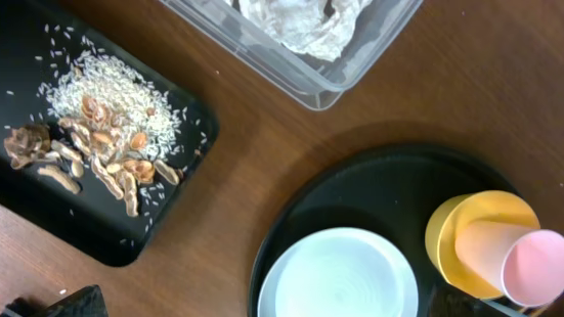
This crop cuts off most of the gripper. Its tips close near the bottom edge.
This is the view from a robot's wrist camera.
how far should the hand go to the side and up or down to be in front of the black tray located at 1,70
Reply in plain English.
Move 26.9 centimetres left and 3.1 centimetres up to align with the black tray located at 1,70.
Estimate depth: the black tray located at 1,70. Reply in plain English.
About 32.9 centimetres from the camera.
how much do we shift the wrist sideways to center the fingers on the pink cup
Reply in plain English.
I'd say 24.0 centimetres right.
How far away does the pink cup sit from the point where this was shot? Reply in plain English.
31.5 centimetres.
